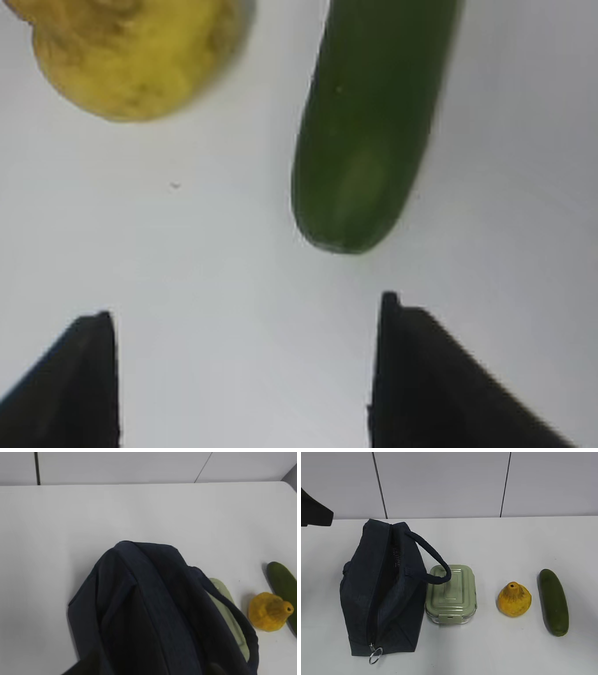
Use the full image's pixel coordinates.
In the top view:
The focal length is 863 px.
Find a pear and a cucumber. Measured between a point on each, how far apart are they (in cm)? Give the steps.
Pear: pixel (135, 15), depth ≈ 28.1 cm
Cucumber: pixel (385, 15), depth ≈ 28.6 cm
Gap in the image plane ≈ 8.2 cm
Depth gap = 28.6 - 28.1 = 0.5 cm
Distance = sqrt(gap in the image plane^2 + depth gap^2) = sqrt(8.2^2 + 0.5^2) = 8.2 cm
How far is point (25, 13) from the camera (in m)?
0.27
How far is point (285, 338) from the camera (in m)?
0.31
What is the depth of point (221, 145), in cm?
33.0
